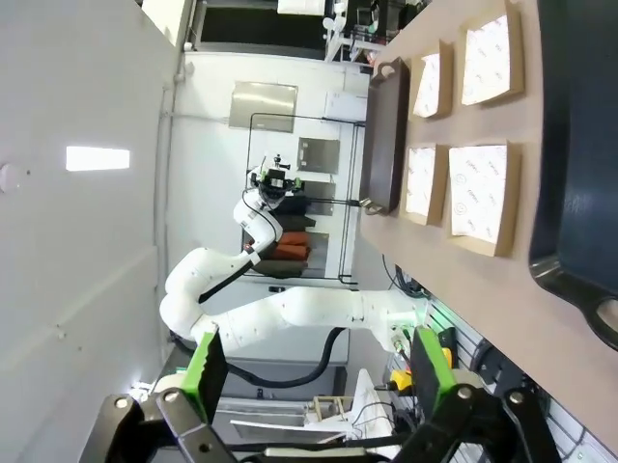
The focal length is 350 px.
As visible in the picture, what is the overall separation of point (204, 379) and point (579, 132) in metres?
0.374

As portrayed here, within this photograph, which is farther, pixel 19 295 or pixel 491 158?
pixel 19 295

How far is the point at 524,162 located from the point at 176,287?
908mm

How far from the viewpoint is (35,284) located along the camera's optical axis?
5.719 ft

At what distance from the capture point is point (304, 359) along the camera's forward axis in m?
4.578

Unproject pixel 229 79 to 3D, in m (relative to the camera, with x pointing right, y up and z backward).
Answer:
(-1.073, 2.113, -4.211)

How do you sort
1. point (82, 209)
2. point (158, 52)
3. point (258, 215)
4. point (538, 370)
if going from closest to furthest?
point (538, 370) < point (258, 215) < point (82, 209) < point (158, 52)

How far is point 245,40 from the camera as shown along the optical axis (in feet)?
13.793

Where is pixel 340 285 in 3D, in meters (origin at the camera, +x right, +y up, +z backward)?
(0.385, -0.590, -4.474)

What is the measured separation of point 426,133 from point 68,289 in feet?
8.525

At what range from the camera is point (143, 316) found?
146.53 inches

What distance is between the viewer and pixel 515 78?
345mm

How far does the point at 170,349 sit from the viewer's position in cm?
458.8

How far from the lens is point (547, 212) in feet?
0.988

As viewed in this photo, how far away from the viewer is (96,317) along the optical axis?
259.6 centimetres

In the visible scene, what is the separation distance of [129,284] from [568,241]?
12.299ft

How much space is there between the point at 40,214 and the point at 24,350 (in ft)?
2.881

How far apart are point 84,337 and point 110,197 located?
49.25 inches

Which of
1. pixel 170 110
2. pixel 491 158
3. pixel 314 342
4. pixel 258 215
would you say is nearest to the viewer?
pixel 491 158

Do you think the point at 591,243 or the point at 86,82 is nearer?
the point at 591,243

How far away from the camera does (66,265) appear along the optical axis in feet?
6.968

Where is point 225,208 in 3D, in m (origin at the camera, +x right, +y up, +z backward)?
(-1.089, 0.391, -4.380)

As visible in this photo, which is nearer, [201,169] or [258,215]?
[258,215]
